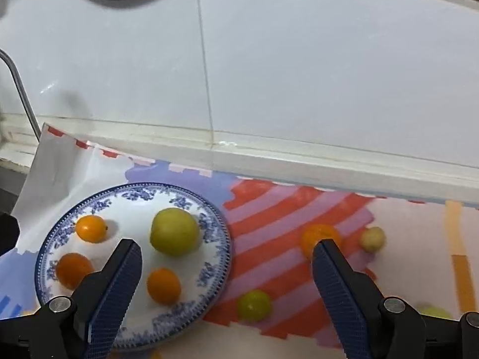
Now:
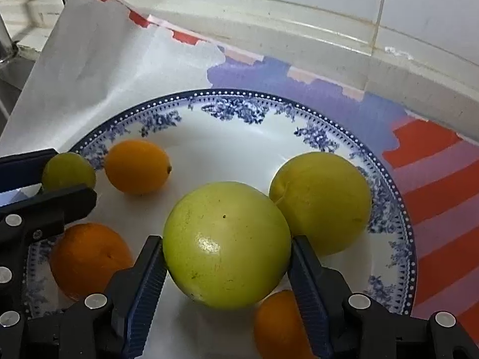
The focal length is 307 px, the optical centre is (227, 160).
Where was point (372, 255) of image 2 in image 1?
[206, 253]
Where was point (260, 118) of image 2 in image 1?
[152, 196]
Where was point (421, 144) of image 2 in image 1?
[248, 194]
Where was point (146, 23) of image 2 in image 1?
[86, 146]
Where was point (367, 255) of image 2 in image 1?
[203, 253]
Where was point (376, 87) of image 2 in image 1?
[218, 166]
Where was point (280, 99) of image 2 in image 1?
[162, 184]
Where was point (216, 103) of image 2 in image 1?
[129, 191]
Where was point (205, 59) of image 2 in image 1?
[123, 166]
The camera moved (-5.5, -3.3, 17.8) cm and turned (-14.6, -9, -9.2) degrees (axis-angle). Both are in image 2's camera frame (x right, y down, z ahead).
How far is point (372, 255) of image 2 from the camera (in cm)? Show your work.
Same point in image 1: (206, 253)
Lens distortion: too large to triangulate
Depth ≈ 13.9 cm
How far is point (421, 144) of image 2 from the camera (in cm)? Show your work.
Same point in image 1: (248, 194)
Lens distortion: too large to triangulate
Depth ≈ 18.9 cm
